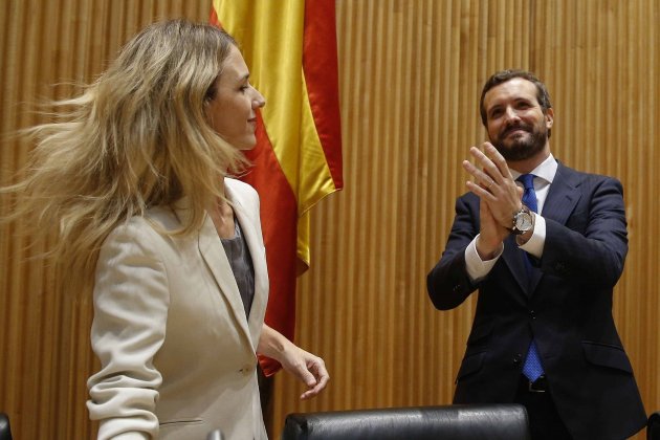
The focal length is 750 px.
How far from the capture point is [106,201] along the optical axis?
1.27m

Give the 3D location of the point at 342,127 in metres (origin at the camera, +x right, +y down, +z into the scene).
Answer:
(0.05, -0.37, 2.96)

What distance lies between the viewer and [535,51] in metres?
3.20

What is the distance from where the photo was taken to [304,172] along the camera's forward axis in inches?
101

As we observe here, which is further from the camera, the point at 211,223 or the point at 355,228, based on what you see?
the point at 355,228

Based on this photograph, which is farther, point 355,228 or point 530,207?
point 355,228

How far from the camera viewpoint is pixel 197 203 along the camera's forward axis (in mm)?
1321

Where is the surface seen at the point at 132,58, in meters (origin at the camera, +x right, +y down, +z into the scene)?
(-0.36, -0.30, 1.38)

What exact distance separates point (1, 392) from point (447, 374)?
1.66 meters

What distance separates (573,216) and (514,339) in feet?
1.26

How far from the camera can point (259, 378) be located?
8.75 feet

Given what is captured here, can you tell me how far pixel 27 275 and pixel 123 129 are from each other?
1476mm

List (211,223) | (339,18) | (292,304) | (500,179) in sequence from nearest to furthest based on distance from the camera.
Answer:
(211,223) → (500,179) → (292,304) → (339,18)

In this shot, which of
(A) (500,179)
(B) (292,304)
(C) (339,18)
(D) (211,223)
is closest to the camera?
(D) (211,223)

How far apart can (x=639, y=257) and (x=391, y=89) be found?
127cm

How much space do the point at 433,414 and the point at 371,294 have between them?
1545 mm

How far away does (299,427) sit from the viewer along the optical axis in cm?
129

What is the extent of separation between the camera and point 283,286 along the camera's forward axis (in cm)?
248

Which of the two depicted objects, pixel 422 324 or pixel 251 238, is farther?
pixel 422 324

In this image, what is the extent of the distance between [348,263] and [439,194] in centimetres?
48

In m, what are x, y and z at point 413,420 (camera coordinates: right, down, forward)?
(0.15, 0.37, 1.38)

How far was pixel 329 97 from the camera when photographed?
259 centimetres

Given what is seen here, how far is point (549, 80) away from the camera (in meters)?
3.19
